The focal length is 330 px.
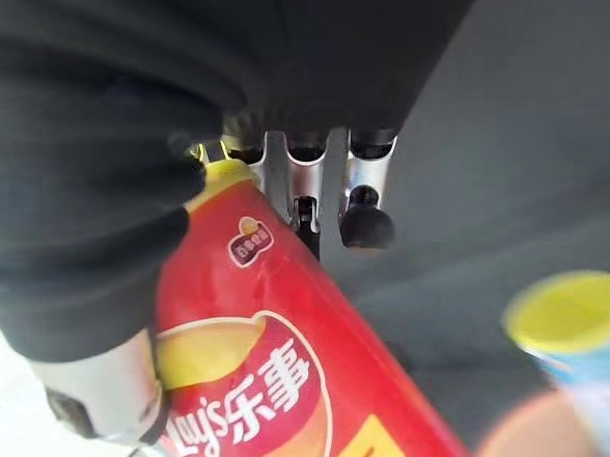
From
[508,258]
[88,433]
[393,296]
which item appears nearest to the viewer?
[88,433]

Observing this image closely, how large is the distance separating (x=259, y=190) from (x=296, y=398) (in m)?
0.07

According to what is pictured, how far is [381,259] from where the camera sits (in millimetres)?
553

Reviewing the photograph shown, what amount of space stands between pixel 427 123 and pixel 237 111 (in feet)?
1.25

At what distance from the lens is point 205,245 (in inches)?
3.44

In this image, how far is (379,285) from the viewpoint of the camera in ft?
1.91

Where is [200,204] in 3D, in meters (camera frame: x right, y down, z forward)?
(-0.029, -0.007, 0.091)

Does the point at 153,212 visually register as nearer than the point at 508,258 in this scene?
Yes

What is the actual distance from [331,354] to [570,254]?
0.39 meters

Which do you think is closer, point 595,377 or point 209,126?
point 209,126

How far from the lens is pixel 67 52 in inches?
1.61

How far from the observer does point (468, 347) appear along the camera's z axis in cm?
52.1

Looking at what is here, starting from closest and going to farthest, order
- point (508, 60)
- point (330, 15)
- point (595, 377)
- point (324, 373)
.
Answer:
point (330, 15)
point (324, 373)
point (595, 377)
point (508, 60)

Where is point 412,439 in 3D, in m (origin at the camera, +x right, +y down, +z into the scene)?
(0.031, 0.062, 0.095)

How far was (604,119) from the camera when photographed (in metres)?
0.30

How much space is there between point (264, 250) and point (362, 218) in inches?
1.86

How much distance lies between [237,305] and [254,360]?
15mm

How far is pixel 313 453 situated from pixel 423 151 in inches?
15.56

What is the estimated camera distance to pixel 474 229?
423mm

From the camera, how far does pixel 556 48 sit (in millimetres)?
297

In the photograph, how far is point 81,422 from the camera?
6.4cm

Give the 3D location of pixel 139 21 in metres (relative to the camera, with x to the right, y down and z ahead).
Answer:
(-0.020, -0.025, 0.040)

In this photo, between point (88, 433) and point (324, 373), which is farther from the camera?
point (324, 373)
